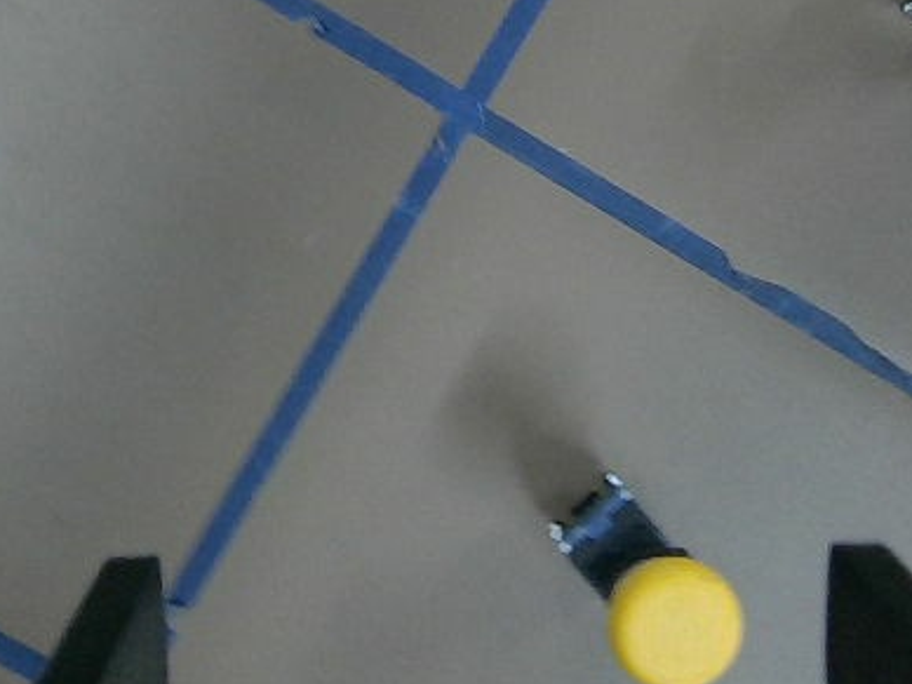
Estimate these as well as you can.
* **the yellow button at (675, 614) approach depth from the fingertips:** 5.6 in
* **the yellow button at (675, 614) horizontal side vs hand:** Right
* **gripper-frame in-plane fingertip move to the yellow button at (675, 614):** Right: 2.5 in, down: 3.2 in
